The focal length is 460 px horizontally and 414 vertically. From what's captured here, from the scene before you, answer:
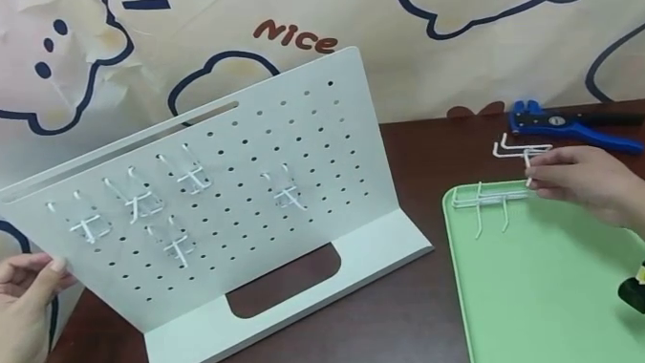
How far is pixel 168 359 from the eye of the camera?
1.728 ft

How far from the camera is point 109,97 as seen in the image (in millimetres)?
654

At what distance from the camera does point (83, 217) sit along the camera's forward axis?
0.425 m

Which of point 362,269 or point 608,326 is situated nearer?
point 608,326

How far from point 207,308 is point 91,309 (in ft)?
0.526

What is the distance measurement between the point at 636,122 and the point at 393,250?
0.402 m

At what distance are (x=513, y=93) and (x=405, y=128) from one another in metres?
0.171

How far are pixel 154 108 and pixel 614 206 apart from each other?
2.020ft

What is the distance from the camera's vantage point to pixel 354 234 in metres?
0.593

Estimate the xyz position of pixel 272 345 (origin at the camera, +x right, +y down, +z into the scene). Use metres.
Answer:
(-0.055, 0.199, 0.522)

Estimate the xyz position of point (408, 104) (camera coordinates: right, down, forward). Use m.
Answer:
(0.132, -0.132, 0.692)

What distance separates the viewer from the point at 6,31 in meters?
0.483

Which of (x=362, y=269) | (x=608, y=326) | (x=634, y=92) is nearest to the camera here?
(x=608, y=326)

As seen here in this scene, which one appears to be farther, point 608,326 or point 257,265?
point 257,265

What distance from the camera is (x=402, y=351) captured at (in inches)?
19.24

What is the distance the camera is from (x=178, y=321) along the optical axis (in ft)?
1.840

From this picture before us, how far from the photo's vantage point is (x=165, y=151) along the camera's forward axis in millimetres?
421

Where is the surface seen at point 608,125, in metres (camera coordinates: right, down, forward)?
(0.398, -0.087, 0.627)

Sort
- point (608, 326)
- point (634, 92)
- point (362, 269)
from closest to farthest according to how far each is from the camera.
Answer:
point (608, 326) → point (362, 269) → point (634, 92)

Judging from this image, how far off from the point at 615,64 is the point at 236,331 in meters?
0.632

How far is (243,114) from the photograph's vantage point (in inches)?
17.04

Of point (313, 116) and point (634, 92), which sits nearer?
point (313, 116)

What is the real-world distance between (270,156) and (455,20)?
322 millimetres
